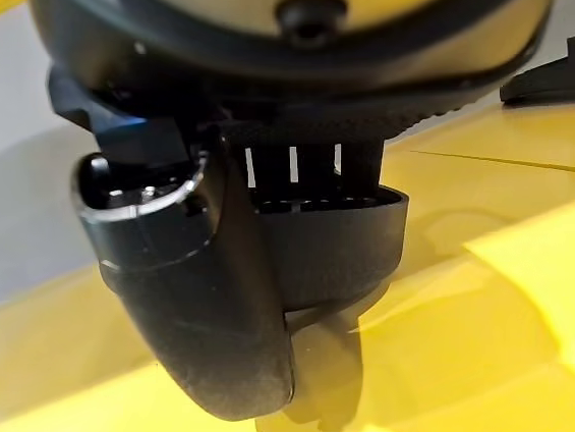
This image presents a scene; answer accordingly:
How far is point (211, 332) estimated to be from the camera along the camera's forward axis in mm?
64

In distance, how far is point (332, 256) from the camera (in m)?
0.085

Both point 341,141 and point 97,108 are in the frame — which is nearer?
point 97,108

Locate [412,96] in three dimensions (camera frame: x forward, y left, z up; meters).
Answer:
(0.056, -0.022, 0.021)

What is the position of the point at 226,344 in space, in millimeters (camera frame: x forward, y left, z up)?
(66, 13, -28)

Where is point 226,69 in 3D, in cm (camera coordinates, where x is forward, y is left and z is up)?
(4.6, 0.9, 2.1)

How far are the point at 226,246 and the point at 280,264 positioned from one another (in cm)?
2.6

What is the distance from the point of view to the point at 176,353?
2.60 inches

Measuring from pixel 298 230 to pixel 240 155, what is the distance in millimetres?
25

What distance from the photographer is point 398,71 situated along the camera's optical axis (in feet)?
0.164

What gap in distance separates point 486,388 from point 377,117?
0.089 meters

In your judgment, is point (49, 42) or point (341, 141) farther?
point (341, 141)

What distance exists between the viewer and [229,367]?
69mm

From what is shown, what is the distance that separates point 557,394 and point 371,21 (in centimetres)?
11.0

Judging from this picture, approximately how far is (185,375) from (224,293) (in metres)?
0.026

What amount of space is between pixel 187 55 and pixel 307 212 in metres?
0.046

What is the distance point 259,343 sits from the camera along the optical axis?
68mm

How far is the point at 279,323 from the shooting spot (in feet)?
0.241

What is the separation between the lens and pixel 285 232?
7.9 centimetres

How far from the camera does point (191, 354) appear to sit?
0.217 ft
